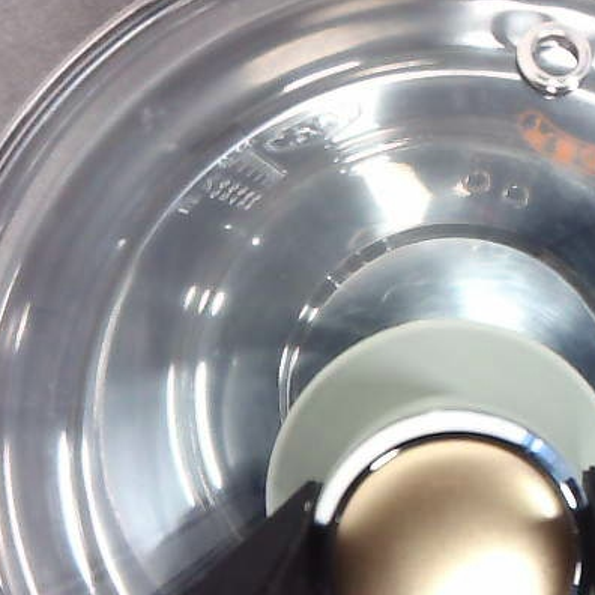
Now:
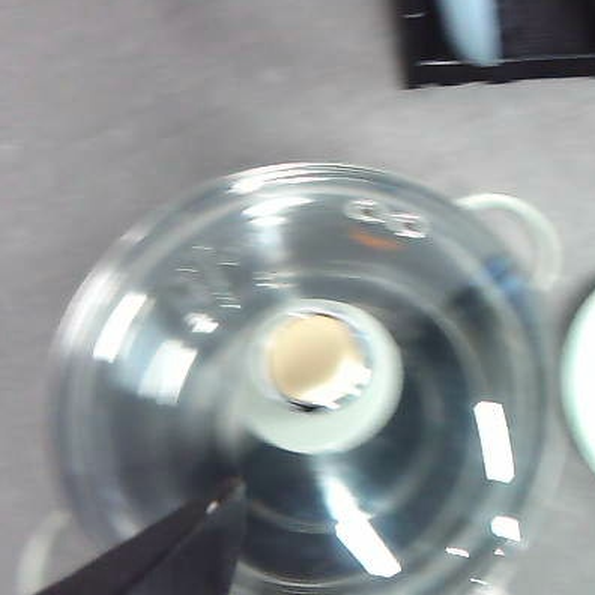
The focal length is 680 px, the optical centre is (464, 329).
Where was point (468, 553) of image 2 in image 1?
out of view
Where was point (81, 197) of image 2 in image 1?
out of view
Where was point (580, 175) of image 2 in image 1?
out of view
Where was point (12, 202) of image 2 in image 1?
out of view
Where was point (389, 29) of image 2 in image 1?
out of view
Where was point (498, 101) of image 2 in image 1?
out of view
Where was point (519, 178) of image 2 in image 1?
out of view
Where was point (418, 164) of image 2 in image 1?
out of view
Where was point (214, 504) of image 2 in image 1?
on the gripper
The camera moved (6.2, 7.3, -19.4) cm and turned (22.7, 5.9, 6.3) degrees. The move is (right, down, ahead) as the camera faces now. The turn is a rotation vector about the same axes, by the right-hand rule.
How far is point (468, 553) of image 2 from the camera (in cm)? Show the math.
In image 1: out of view, so can't triangulate
Depth ≈ 33.7 cm
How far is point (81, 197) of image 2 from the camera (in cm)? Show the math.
In image 1: out of view, so can't triangulate
Depth ≈ 49.8 cm
